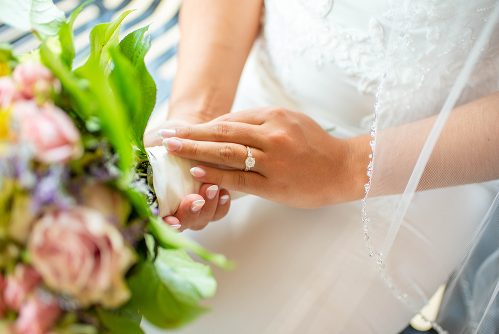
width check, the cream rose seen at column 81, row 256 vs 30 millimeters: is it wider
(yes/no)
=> yes
